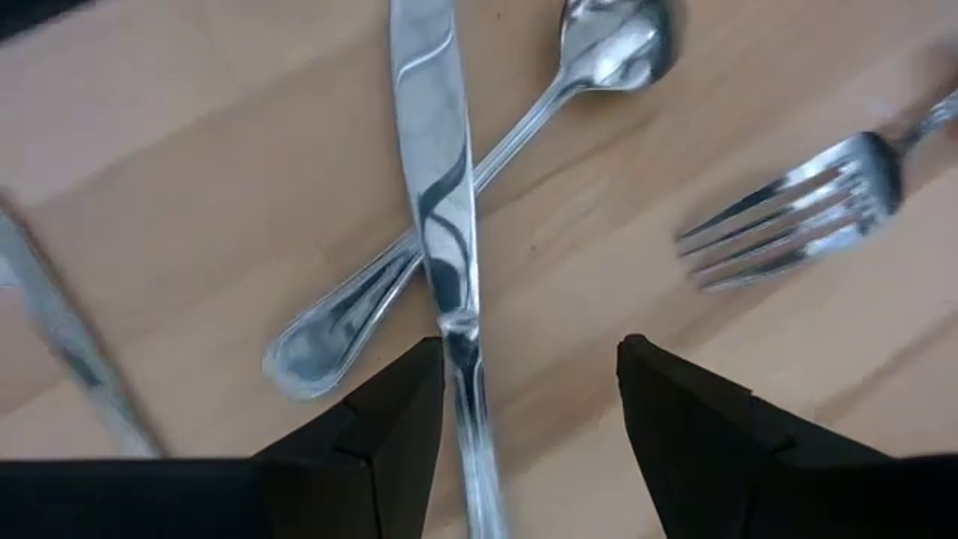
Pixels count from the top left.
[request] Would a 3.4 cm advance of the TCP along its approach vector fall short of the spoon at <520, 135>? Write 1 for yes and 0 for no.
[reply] 1
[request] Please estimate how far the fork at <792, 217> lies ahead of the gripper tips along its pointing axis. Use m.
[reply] Approx. 0.055 m.
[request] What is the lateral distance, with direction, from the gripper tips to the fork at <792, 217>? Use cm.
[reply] Right: 9.0 cm.
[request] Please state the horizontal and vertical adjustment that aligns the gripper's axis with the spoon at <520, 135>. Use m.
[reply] Right: 0.001 m, up: 0.042 m.
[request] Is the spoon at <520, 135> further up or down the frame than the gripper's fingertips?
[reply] Up.
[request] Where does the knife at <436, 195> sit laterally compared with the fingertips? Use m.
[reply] Left: 0.024 m.
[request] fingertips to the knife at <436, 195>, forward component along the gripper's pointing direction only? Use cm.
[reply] Approx. 4.1 cm.
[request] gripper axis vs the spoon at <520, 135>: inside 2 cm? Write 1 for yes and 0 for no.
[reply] 0
